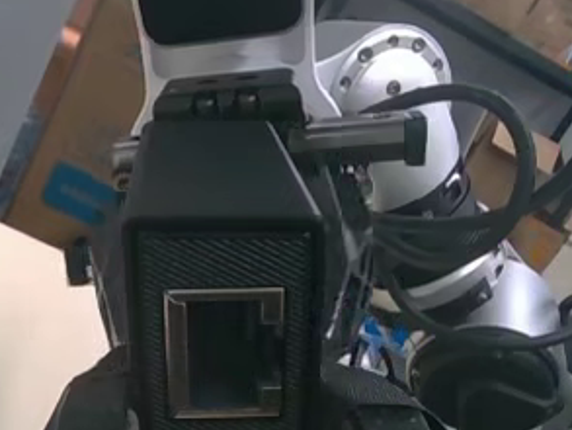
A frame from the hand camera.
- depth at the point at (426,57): 321 mm
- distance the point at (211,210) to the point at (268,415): 23 mm
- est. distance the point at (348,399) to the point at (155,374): 21 mm
